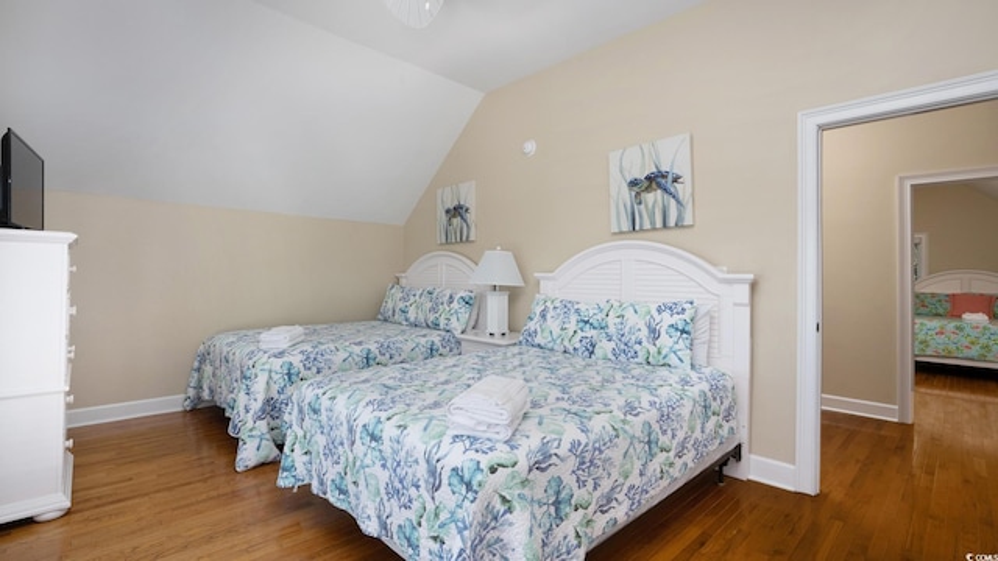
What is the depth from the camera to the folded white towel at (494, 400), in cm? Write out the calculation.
Opposite edges: (451, 399), (526, 409)
Physical span across the view ≈ 24.3 cm
Span in the image = √((526 − 451)² + (409 − 399)²) = 76 px
Focal length ≈ 450 px
Distance = focal length × physical span ÷ span in the image = 450 × 24.3 ÷ 76 = 143.9 cm
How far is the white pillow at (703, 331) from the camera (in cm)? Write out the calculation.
Opposite edges: (703, 304), (699, 366)
Physical span across the view ≈ 35.4 cm
Span in the image = √((703 − 699)² + (366 − 304)²) = 62 px
Distance = focal length × physical span ÷ span in the image = 450 × 35.4 ÷ 62 = 256.9 cm
